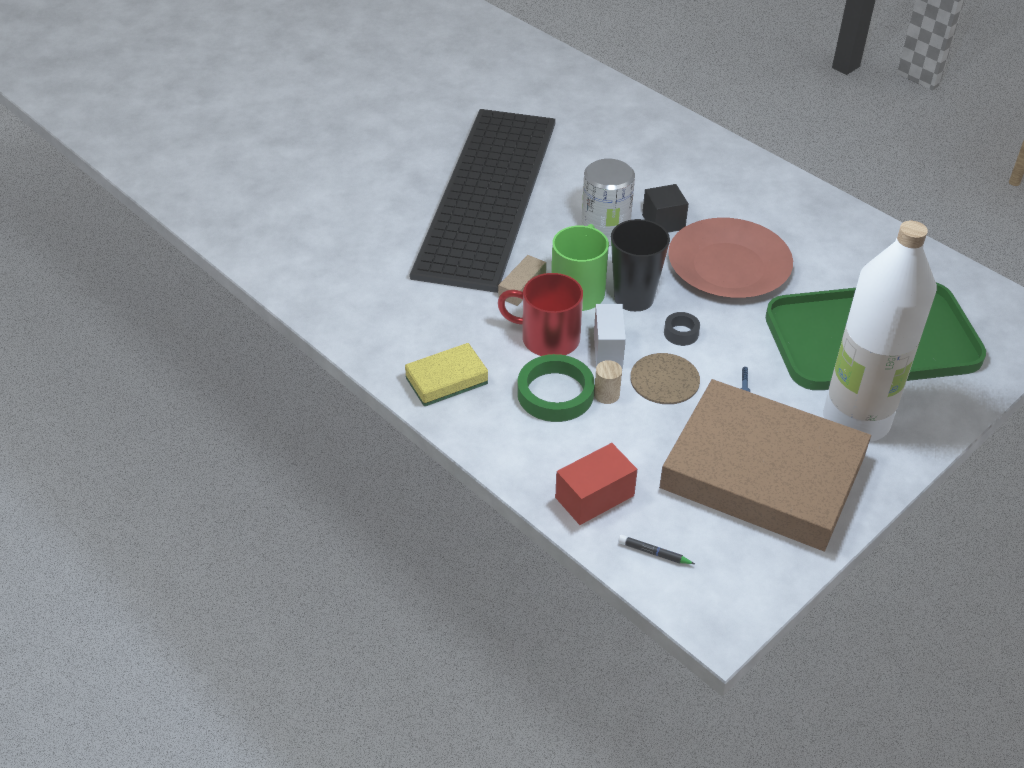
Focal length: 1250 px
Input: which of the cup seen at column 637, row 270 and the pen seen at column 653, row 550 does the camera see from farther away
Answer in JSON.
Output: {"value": "cup"}
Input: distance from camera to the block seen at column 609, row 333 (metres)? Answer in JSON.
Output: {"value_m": 1.6}
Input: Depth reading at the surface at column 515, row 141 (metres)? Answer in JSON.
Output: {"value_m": 2.0}
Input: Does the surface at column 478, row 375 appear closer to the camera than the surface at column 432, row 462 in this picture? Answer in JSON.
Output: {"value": true}
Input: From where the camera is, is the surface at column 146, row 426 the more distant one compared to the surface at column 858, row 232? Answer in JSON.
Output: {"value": true}
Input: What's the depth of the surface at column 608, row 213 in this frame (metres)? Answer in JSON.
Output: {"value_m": 1.8}
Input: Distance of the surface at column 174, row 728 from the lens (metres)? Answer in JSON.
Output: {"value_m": 2.1}
